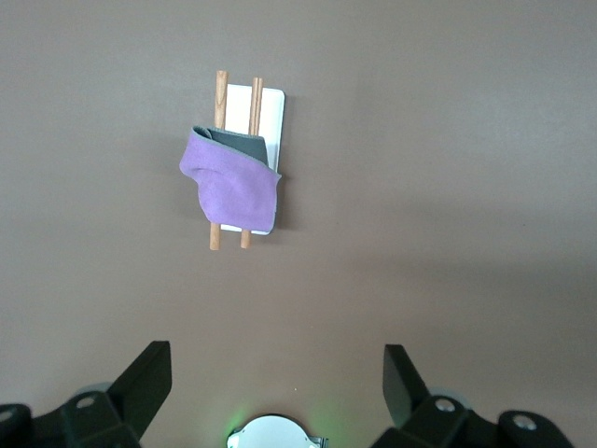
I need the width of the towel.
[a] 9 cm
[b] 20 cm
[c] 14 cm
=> c
